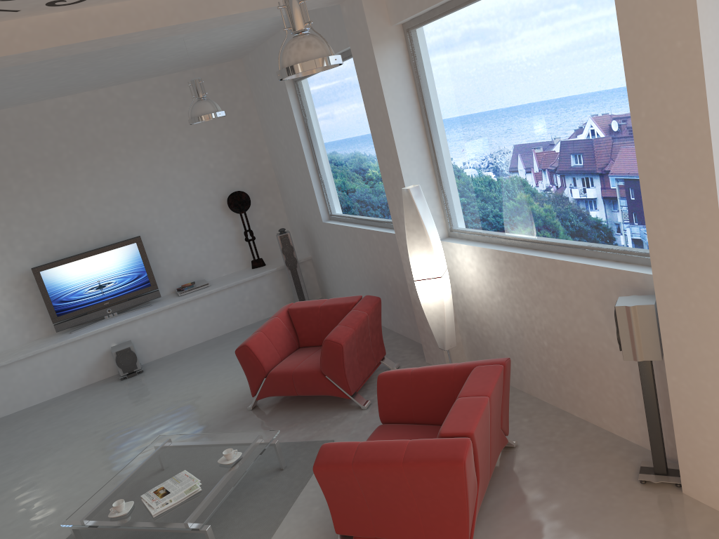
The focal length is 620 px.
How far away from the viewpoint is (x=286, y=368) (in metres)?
5.63

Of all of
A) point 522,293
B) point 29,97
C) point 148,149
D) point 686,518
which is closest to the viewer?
point 686,518

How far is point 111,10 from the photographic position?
4.13 meters

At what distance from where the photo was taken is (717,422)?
309cm

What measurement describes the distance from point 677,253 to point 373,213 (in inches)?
160

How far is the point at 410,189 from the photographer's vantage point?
476 cm

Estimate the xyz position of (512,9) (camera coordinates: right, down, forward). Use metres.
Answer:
(0.95, -1.62, 3.89)

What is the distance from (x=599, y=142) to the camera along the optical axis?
3.61m

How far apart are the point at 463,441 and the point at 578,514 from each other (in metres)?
0.93

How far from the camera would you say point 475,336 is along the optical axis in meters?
5.38

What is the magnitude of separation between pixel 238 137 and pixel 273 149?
0.54 m

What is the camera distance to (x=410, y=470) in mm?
3209

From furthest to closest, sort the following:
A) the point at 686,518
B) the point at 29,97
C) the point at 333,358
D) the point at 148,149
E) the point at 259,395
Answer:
the point at 148,149 → the point at 29,97 → the point at 259,395 → the point at 333,358 → the point at 686,518

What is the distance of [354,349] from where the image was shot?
215 inches

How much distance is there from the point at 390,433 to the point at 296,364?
5.81 ft

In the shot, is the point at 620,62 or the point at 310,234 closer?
the point at 620,62

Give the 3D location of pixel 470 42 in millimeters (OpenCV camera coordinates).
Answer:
(774, -1590, 4358)

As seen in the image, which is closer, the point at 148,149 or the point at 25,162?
the point at 25,162

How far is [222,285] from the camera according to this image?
8.42 metres

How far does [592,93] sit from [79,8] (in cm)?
325

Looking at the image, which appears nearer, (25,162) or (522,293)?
(522,293)

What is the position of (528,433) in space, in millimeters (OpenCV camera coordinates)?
(1192, 1157, 4395)

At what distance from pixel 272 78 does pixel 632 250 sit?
5.52 m
